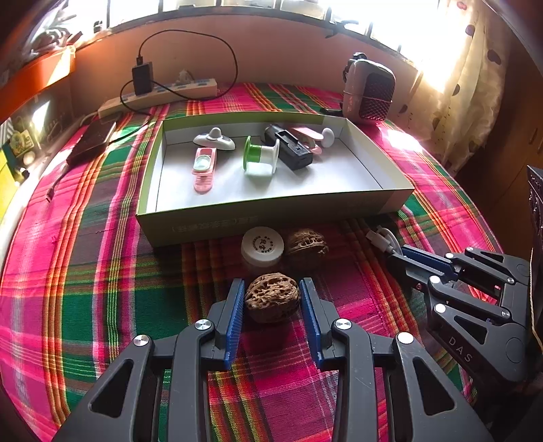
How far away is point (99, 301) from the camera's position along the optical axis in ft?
0.343

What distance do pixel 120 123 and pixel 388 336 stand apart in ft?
1.498

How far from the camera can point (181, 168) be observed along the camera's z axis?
189 millimetres

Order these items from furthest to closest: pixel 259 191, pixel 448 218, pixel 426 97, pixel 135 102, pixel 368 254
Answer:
pixel 426 97, pixel 135 102, pixel 448 218, pixel 259 191, pixel 368 254

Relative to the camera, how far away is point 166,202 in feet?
0.526

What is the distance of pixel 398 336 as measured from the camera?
6.5 cm

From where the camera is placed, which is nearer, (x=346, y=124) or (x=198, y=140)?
(x=198, y=140)

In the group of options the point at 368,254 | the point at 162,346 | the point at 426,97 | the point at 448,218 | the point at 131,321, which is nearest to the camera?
the point at 162,346

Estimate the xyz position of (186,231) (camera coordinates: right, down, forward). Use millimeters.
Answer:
(-56, 0, 131)

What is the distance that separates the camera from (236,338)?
0.085 m

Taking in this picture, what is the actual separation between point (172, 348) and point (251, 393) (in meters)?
0.057

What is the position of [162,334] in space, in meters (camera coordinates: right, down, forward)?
(-0.066, 0.063, 0.103)

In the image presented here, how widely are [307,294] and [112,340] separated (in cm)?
12.7

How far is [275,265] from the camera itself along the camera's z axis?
0.129 meters

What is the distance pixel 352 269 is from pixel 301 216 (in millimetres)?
56

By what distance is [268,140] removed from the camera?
0.716 ft

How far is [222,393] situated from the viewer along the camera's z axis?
0.089 meters

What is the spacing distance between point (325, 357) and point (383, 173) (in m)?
0.213

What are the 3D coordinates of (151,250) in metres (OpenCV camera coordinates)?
(-0.088, 0.014, 0.135)

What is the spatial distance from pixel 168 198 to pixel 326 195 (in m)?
0.129

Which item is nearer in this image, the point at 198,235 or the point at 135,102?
the point at 198,235

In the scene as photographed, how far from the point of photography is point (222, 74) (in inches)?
15.66

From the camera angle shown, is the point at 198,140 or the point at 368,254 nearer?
the point at 368,254
